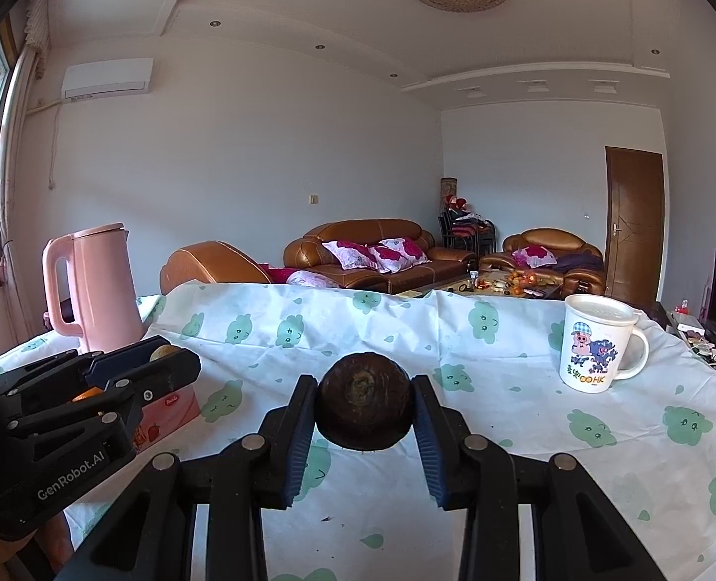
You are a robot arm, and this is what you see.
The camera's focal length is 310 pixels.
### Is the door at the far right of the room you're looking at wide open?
No, it's closed.

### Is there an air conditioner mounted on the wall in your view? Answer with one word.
Yes

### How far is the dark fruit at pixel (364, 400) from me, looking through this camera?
0.1 m or so.

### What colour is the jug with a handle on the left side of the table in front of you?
Pink

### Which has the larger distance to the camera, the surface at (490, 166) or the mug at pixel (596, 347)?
The surface at (490, 166).

